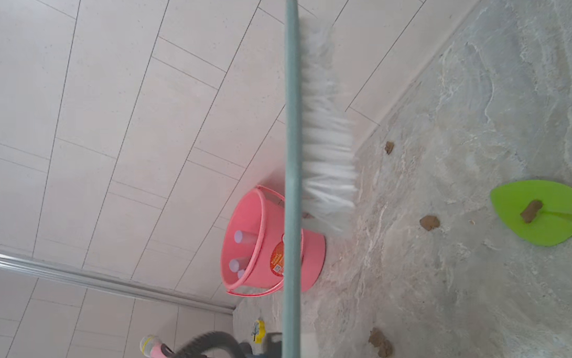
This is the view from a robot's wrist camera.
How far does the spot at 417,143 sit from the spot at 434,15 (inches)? 8.9
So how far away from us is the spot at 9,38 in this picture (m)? 0.595
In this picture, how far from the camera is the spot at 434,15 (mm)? 673
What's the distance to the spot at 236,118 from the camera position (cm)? 73.5
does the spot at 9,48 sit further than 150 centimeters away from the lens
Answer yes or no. no
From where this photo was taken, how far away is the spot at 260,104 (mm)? 725
